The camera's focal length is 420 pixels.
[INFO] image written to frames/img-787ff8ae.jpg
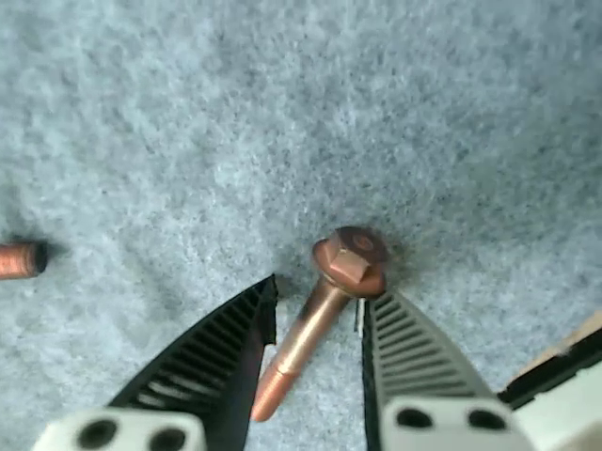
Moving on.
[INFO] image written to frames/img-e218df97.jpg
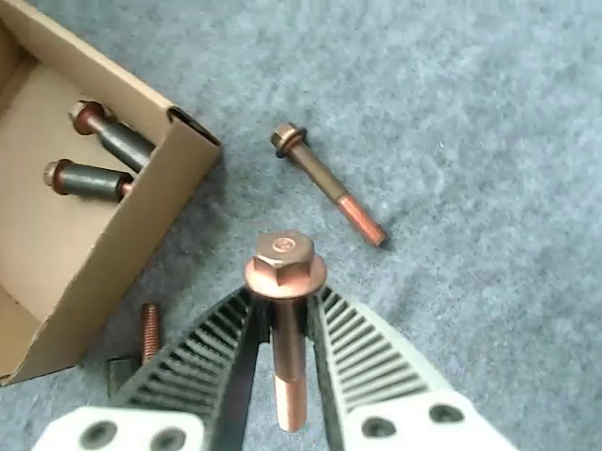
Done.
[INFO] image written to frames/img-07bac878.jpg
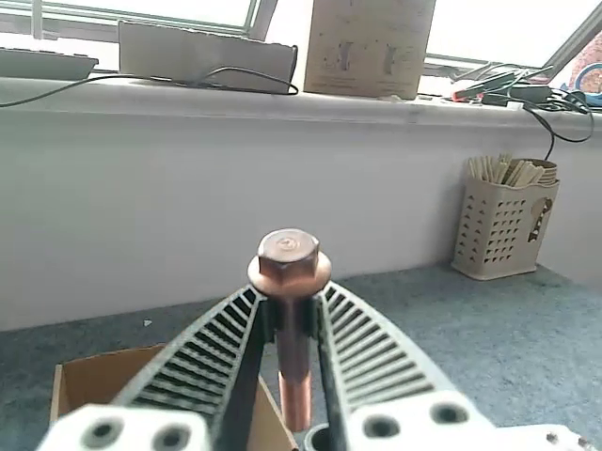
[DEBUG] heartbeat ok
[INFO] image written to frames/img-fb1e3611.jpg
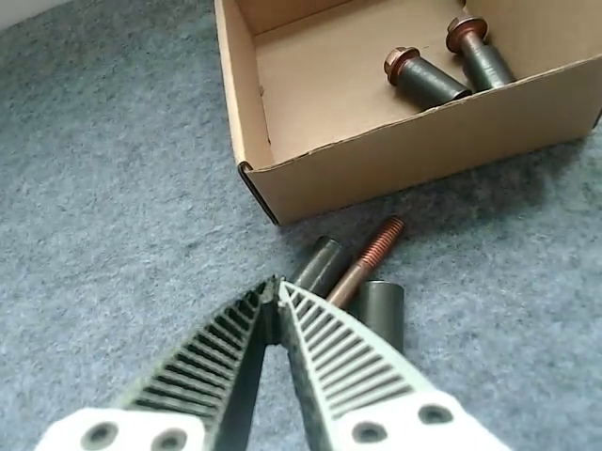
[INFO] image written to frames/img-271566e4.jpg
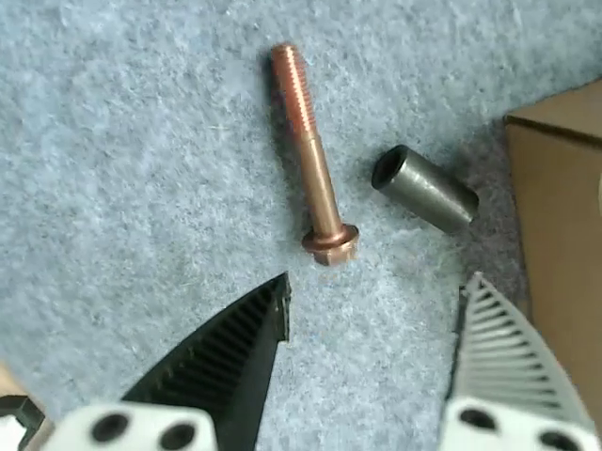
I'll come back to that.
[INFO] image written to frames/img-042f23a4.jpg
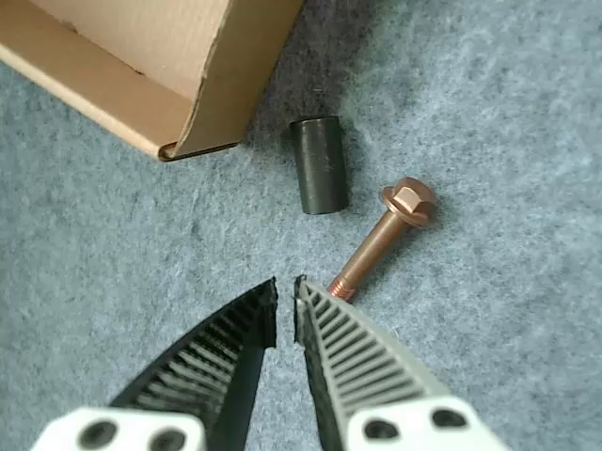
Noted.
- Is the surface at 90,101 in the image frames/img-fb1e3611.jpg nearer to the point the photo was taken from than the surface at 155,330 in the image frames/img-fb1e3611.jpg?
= no
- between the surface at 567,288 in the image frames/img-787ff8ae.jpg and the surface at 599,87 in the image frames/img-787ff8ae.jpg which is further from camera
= surface at 567,288 in the image frames/img-787ff8ae.jpg
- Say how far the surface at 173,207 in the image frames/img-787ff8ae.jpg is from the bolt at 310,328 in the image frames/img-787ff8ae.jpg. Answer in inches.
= 1.9
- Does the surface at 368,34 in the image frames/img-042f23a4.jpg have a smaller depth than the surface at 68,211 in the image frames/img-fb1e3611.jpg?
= yes
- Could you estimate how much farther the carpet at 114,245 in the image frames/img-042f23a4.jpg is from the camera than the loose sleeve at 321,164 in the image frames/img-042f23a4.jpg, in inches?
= 2.7
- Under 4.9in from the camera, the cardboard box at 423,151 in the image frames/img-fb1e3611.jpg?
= no
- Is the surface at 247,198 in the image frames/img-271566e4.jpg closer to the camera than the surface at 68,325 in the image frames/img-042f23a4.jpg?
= yes
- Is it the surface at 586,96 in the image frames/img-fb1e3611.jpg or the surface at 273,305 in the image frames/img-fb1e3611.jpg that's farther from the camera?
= surface at 586,96 in the image frames/img-fb1e3611.jpg
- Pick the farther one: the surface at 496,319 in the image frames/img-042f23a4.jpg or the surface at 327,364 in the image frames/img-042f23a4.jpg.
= surface at 496,319 in the image frames/img-042f23a4.jpg
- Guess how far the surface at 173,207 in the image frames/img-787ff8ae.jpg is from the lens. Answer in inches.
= 4.3
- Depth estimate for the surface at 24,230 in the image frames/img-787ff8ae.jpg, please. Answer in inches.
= 4.3
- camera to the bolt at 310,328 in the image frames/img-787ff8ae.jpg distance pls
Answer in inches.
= 4.6
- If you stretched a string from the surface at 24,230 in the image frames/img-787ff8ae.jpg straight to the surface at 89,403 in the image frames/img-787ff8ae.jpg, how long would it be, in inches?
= 2.5
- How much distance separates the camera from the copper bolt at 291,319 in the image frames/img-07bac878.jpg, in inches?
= 4.7
